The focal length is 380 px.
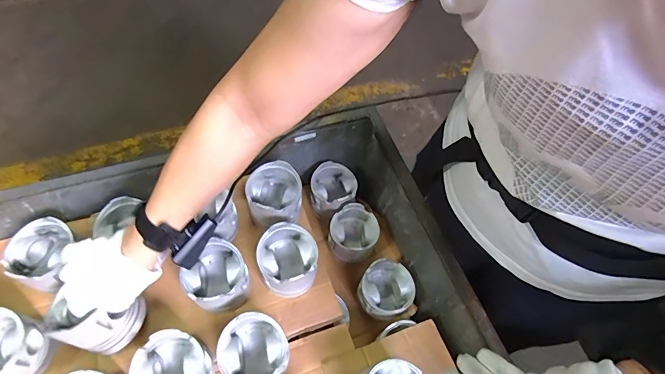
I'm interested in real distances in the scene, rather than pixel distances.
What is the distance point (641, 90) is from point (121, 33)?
6.894 feet

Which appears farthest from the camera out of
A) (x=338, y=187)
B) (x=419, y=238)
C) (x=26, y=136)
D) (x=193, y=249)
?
(x=26, y=136)

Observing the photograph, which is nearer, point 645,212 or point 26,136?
point 645,212

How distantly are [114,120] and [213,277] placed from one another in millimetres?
1309

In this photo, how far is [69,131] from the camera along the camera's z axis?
1.47m

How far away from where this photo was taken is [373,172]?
30.61 inches

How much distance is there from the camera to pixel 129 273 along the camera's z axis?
475mm

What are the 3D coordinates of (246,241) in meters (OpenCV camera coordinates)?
(-0.152, 0.096, 0.669)

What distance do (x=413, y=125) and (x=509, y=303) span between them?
1091mm

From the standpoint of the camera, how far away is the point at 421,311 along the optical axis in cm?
70.8

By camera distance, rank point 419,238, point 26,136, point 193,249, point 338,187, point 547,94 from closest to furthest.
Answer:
point 547,94 < point 193,249 < point 419,238 < point 338,187 < point 26,136

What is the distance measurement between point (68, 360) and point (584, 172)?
682mm

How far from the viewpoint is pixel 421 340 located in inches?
23.66

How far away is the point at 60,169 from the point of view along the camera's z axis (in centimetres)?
139.3

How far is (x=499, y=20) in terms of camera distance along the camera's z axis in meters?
0.22

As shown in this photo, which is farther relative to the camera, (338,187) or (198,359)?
(338,187)

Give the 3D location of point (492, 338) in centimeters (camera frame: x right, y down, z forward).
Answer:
(22.4, 21.2, 53.3)

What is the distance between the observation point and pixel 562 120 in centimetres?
23.7

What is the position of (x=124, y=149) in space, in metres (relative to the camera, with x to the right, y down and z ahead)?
(-0.771, -0.139, 1.412)

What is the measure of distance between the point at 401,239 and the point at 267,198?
263 mm

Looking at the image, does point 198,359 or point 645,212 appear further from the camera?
point 198,359

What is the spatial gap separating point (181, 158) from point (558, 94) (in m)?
0.34

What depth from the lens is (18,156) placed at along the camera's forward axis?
4.422 ft
